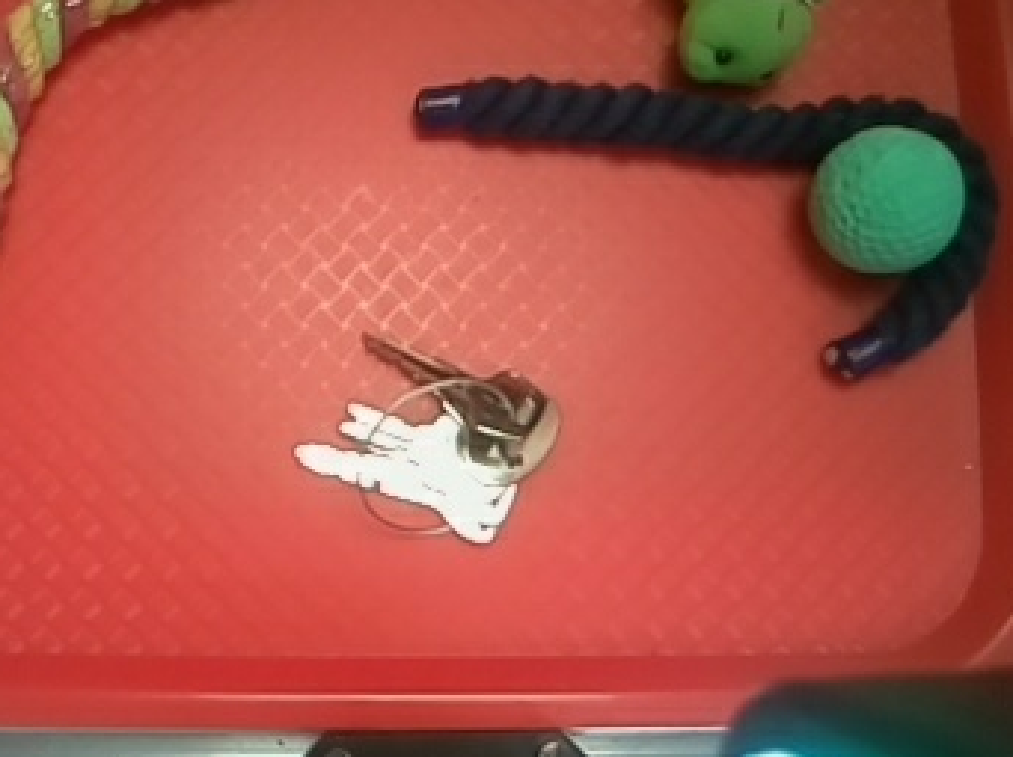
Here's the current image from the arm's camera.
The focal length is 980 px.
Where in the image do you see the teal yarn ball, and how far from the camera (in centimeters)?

(886, 194), 26.1 cm

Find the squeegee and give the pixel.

The camera can't see the squeegee from here.

